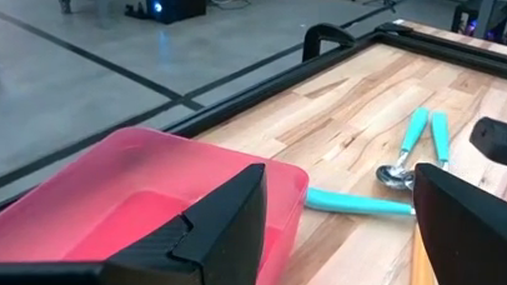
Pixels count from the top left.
the turquoise handle @ (330, 201) fingertip range = 11.4 inches
